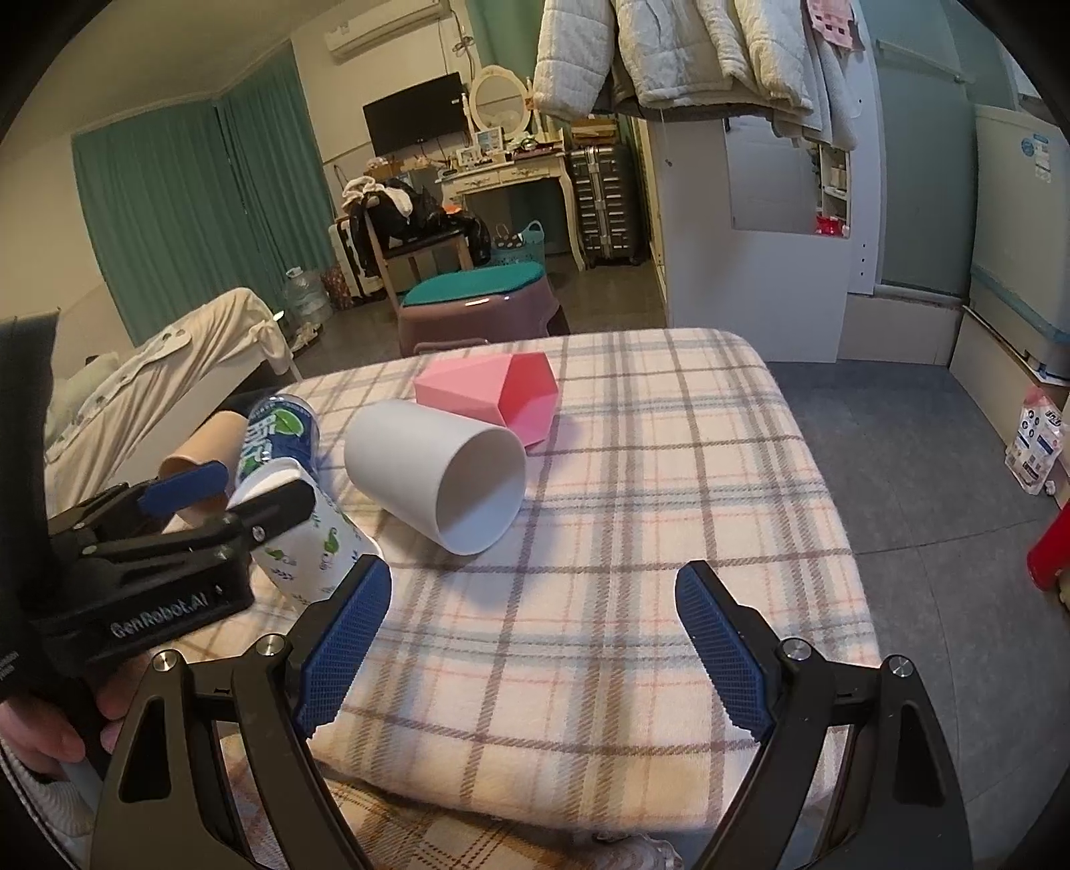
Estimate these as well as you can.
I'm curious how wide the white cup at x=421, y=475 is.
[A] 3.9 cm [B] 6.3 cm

[B] 6.3 cm

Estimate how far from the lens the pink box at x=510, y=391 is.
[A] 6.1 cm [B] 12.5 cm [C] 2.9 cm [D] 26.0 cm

[D] 26.0 cm

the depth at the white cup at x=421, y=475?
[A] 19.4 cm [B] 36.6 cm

[A] 19.4 cm

